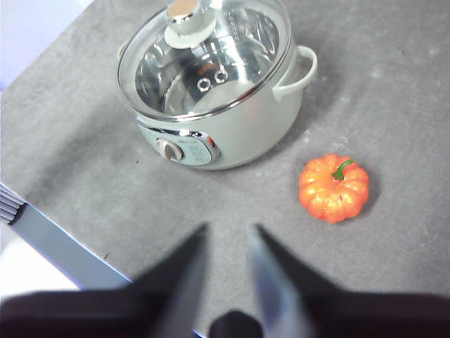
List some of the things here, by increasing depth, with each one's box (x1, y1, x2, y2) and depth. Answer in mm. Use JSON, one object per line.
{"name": "orange pumpkin", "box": [299, 154, 369, 223], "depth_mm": 363}
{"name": "white electric cooking pot", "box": [118, 0, 318, 170], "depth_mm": 537}

